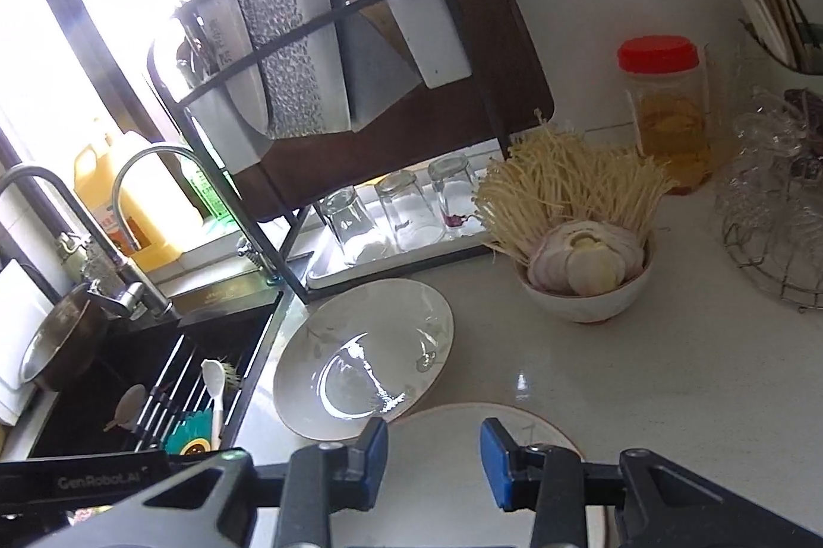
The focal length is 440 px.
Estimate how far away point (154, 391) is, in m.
0.57
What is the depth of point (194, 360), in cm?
65.6
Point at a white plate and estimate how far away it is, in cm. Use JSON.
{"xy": [372, 348], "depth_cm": 42.9}
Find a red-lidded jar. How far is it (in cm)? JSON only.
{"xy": [663, 72], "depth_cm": 34.0}
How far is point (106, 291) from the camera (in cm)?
65.8
